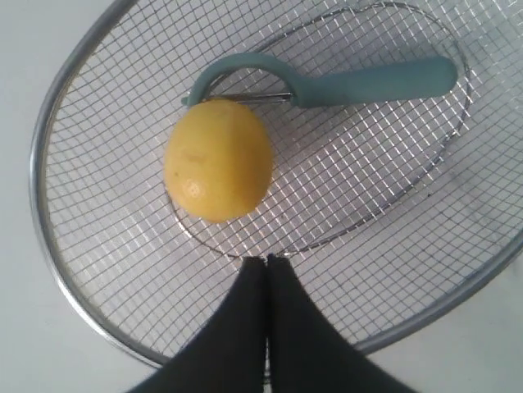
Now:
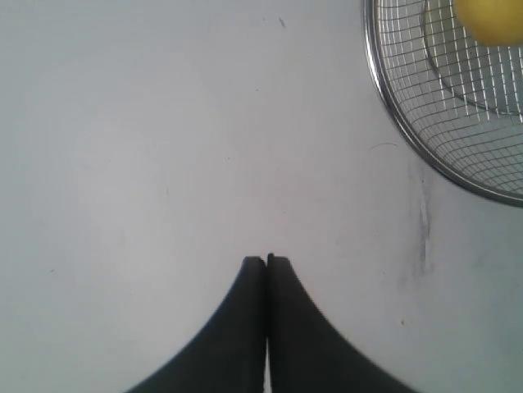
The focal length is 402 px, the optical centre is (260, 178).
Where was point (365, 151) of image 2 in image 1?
[175, 337]
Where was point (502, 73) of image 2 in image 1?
[268, 223]
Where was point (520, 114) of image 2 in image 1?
[301, 251]
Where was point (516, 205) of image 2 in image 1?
hidden
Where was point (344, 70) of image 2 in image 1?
[125, 271]
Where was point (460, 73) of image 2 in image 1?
[229, 237]
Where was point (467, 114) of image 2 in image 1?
hidden
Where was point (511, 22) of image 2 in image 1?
[209, 214]
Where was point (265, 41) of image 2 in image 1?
[38, 274]
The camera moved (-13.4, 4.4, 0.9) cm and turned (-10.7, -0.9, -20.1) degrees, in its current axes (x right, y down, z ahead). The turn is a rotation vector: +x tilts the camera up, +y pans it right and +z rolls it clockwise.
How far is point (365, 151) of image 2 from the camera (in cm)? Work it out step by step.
Same point in image 1: (175, 337)
Lens distortion: small
With the camera's turn undone = (175, 337) rotated by (10.7, 0.9, 20.1) degrees = (151, 221)
Parallax in x = 151 - 365 = -214 px
Pixels from centre = 151 - 260 = -109 px
Depth = (focal length * move right - pixels from centre * move ahead) / parallax = (402 * (-13.4) - (-109) * 0.9) / (-214) = (-5386.8 - (-98.1)) / (-214) = -5288.7 / (-214) = 24.7 cm
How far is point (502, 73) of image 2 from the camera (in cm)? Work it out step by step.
Same point in image 1: (268, 223)
Lens distortion: small
With the camera's turn undone = (268, 223) rotated by (10.7, 0.9, 20.1) degrees = (271, 150)
Parallax in x = 271 - 502 = -231 px
Pixels from centre = 271 - 260 = 11 px
Depth = (focal length * move right - pixels from centre * move ahead) / parallax = (402 * (-13.4) - 11 * 0.9) / (-231) = (-5386.8 - 9.9) / (-231) = -5396.7 / (-231) = 23.4 cm
